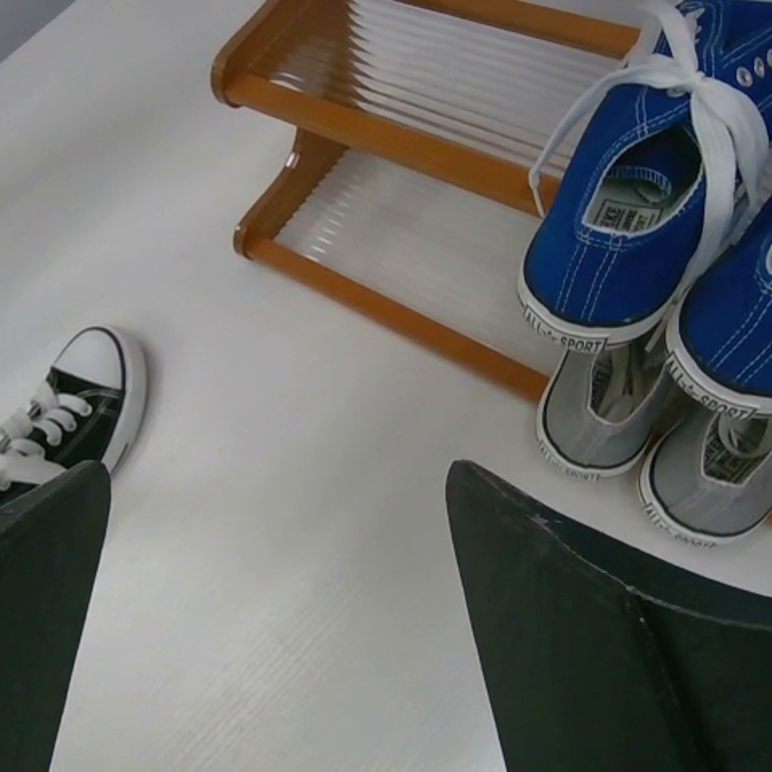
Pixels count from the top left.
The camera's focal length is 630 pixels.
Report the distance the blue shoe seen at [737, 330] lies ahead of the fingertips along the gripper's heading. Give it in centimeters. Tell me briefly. About 8.8cm.
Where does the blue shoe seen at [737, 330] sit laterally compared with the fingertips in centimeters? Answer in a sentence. It's 17.2cm to the right.
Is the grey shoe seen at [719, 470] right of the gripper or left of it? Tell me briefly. Easy: right.
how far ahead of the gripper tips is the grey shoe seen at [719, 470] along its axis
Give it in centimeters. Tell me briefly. About 9.5cm.
